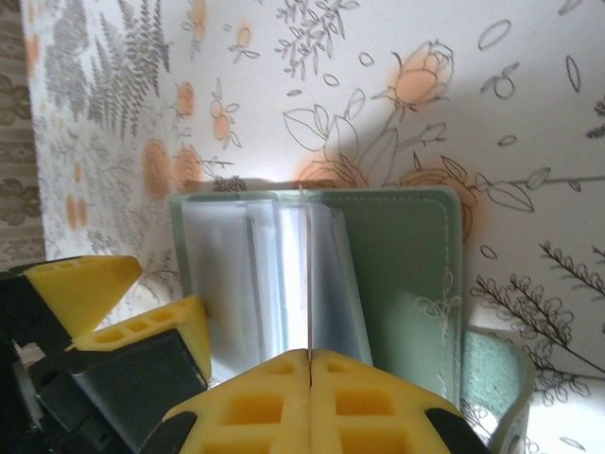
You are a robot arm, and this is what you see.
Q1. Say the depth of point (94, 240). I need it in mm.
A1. 346 mm

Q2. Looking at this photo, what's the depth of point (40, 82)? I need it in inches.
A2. 16.8 in

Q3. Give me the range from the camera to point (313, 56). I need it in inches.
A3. 5.4 in

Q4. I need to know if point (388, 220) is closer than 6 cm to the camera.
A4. Nope

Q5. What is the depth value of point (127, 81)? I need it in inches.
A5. 10.1 in

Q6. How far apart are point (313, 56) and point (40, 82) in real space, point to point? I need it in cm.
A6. 43.8 cm

